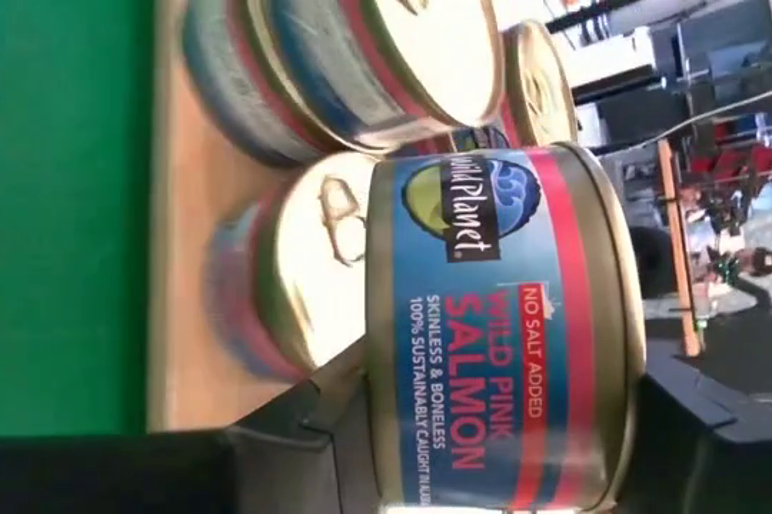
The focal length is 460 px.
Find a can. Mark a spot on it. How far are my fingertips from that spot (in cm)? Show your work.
Where the fingertips would meet: at (492, 336), depth ≈ 10.9 cm
Can: at (505, 311), depth ≈ 7.6 cm
Ahead = object depth - fingertip depth = 7.6 - 10.9 = -3.3 cm
Right of the fingertips ≈ -0.1 cm
Down from the fingertips ≈ -1.0 cm
Distance = √(ahead² + right² + down²) = √((-3.3)² + (-0.1)² + (-1.0)²) = 3.4 cm
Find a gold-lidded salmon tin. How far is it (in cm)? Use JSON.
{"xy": [536, 106], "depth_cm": 22.5}
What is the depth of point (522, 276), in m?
0.078
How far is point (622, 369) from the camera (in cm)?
7.6
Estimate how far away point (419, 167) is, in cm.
9.3
